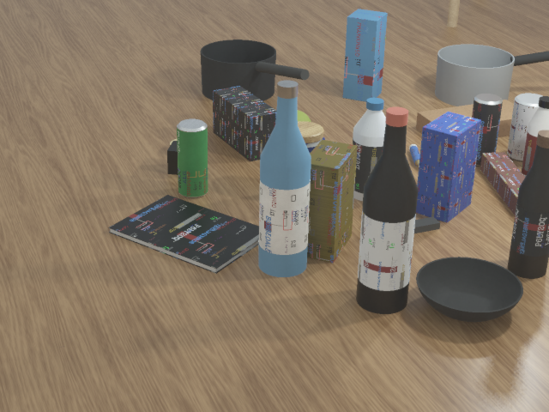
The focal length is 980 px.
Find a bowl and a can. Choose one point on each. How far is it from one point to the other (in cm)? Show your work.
Bowl: at (469, 288), depth ~ 147.8 cm
Can: at (192, 158), depth ~ 170.2 cm
Offset in the image plane ~ 48.4 cm
Depth offset = 170.2 - 147.8 = 22.4 cm
Total distance = sqrt(offset in the image plane**2 + depth offset**2) = sqrt(48.4**2 + 22.4**2) = 53.3 cm
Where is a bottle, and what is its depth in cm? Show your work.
Location: (388, 223)
Opposite edges: (379, 313), (398, 107)
Size in the image = sqrt((398 - 379)**2 + (313 - 107)**2) = 207 px
True size ~ 30.6 cm
Depth = focal length * true size / size in the image = 980 * 30.6 / 207 = 144.9 cm
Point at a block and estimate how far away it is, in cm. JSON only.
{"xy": [426, 225], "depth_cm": 164.4}
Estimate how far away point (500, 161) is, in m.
1.826
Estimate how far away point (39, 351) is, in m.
1.323
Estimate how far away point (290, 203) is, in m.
1.451
